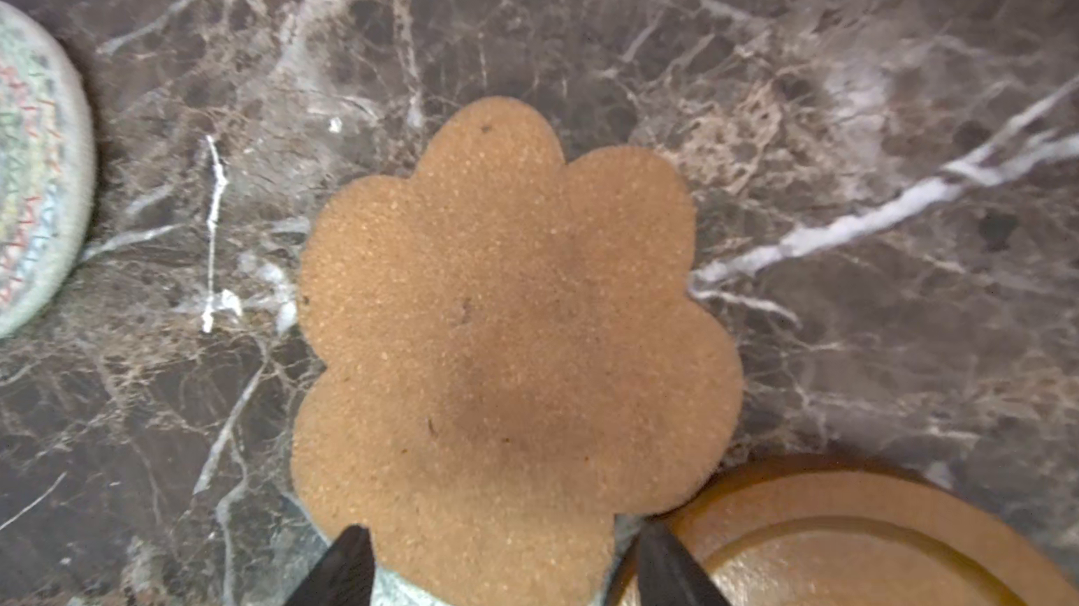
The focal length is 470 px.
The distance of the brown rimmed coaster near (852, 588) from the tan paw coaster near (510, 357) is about 3.6 inches.
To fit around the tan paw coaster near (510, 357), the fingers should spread 4.6 inches.
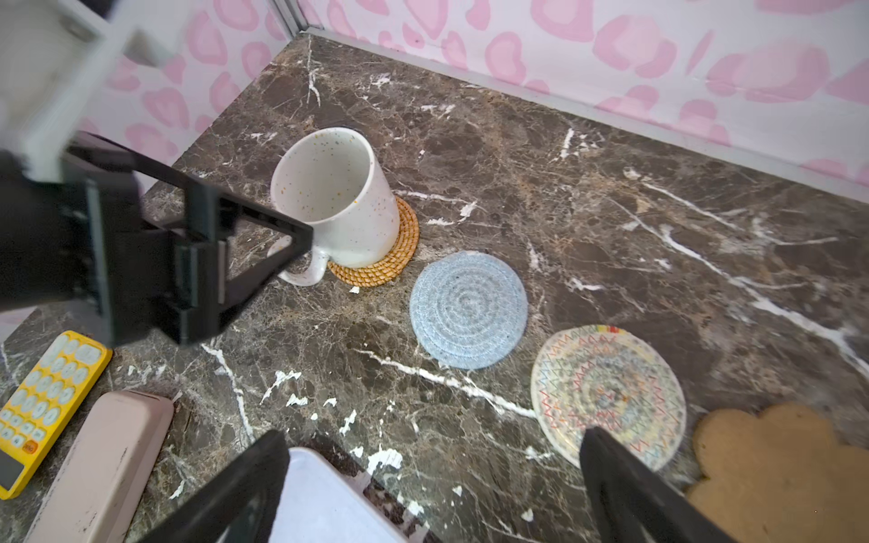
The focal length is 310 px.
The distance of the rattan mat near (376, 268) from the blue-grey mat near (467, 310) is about 4.1 inches.
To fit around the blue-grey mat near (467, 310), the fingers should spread 4.2 inches.
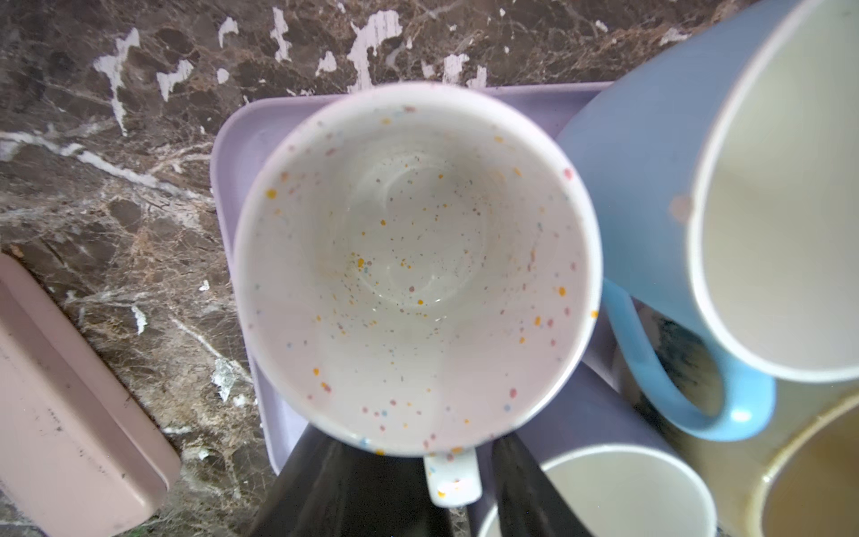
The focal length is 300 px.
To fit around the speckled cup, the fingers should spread 3.3 inches.
